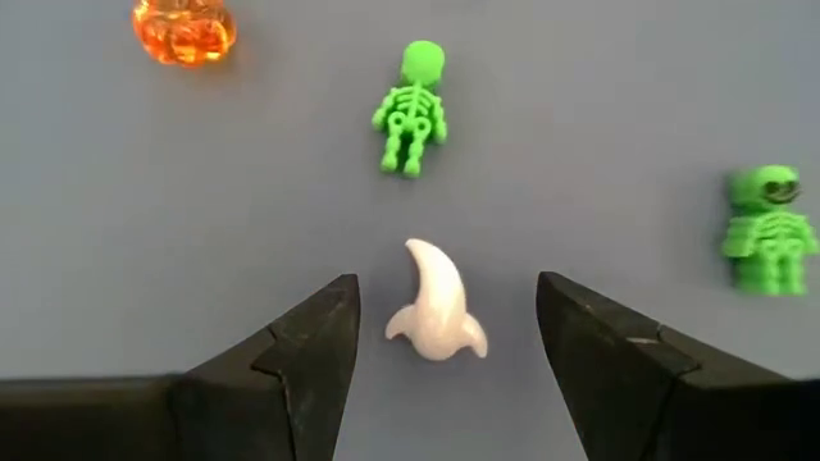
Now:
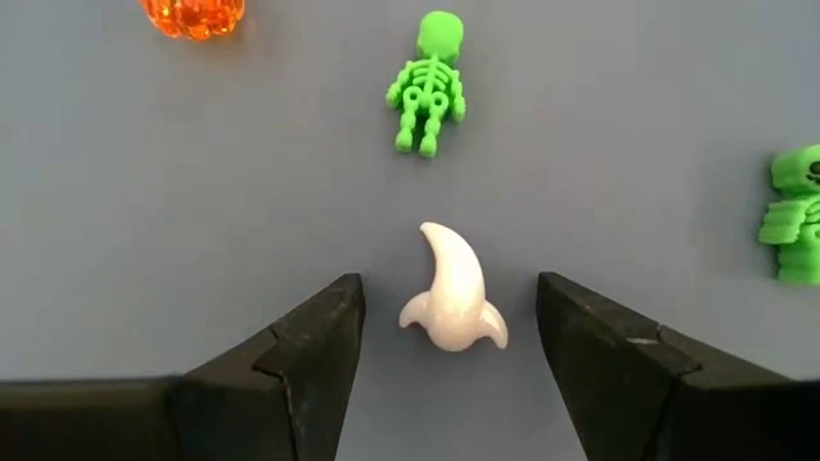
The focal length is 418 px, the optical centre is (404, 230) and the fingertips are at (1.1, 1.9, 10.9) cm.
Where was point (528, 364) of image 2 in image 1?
[507, 370]
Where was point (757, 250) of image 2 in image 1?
[719, 262]
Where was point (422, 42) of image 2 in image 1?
[405, 70]
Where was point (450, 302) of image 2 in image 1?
[433, 315]
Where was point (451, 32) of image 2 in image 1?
[433, 61]
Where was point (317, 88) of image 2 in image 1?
[308, 111]
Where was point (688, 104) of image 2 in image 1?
[655, 129]
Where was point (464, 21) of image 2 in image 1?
[445, 49]
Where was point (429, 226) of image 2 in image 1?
[414, 242]
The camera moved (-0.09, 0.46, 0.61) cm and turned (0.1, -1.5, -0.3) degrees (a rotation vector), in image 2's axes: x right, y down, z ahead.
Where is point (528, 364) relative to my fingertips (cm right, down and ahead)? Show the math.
Match in image 1: (507, 370)
Lens distortion: small
Without the rotation = (507, 370) rotated by (-0.1, 1.5, 0.3) degrees = (518, 372)
Parallax in x = 518 - 528 = -10 px
Pixels from centre = 518 - 404 = 114 px
Depth = (focal length * move right - pixels from centre * move ahead) / parallax = (418 * (-0.09) - 114 * 0.61) / (-10) = (-37.62 - 69.54) / (-10) = -107.16 / (-10) = 10.7 cm
Right of the camera = (x - centre x) * depth / focal length = (528 - 404) * 10.7 / 418 = 3.2 cm
Down from the camera = (y - centre y) * depth / focal length = (364 - 230) * 10.7 / 418 = 3.4 cm
From the fingertips = (right, down, depth) - fingertips = (3.2, 3.4, 10.7) - (1.1, 1.9, 10.9) = (2.1, 1.5, -0.2) cm
If I closed now, would that point be between the fingertips? maybe
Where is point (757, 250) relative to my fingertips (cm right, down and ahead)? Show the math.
Match in image 1: (719, 262)
Lens distortion: small
Without the rotation = (719, 262) rotated by (-0.1, 1.5, 0.3) degrees = (736, 265)
Parallax in x = 736 - 757 = -21 px
Pixels from centre = 736 - 404 = 332 px
Depth = (focal length * move right - pixels from centre * move ahead) / parallax = (418 * (-0.09) - 332 * 0.61) / (-21) = (-37.62 - 202.52) / (-21) = -240.14 / (-21) = 11.4 cm
Right of the camera ~ 9.8 cm
Down from the camera ~ 0.5 cm
From the fingertips = (right, down, depth) - fingertips = (9.8, 0.5, 11.4) - (1.1, 1.9, 10.9) = (8.7, -1.4, 0.5) cm
If I closed now, would that point be between the fingertips? no
